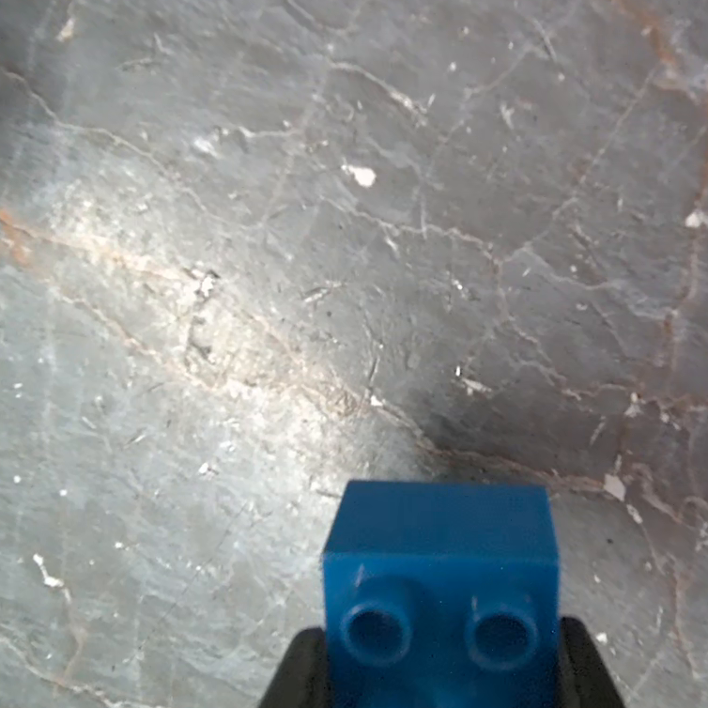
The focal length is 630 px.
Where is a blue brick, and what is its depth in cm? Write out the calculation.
Location: (438, 556)
Opposite edges: (327, 623), (557, 630)
Apparent size = sqrt((557 - 327)^2 + (630 - 623)^2) = 230 px
Real size: about 3.1 cm
Distance = focal length * real size / apparent size = 630 * 3.1 / 230 = 8.5 cm
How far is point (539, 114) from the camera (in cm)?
10.5
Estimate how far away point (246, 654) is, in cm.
13.5
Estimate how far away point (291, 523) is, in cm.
12.6
